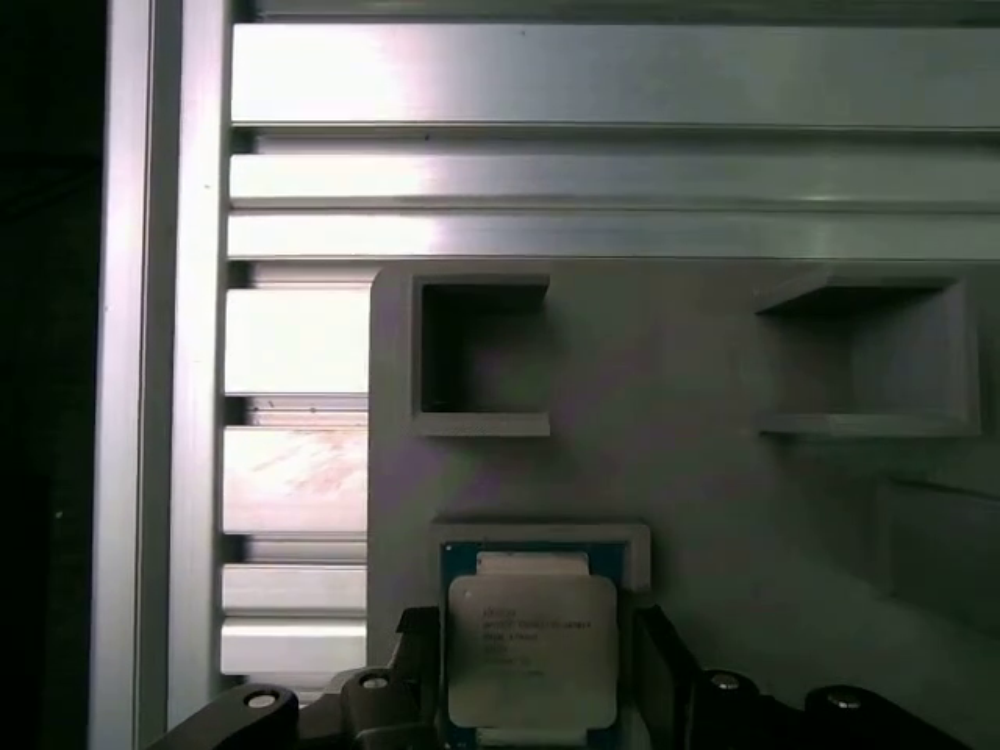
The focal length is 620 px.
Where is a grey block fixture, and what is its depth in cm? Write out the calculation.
Position in the image: (877, 358)
Opposite edges: (772, 352), (977, 352)
Apparent span = 977 - 772 = 205 px
Actual span ~ 4.8 cm
Distance from the camera = focal length * actual span / apparent span = 620 * 4.8 / 205 = 14.5 cm
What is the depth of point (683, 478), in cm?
17.2
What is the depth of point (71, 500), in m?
1.004
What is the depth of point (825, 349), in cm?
17.3
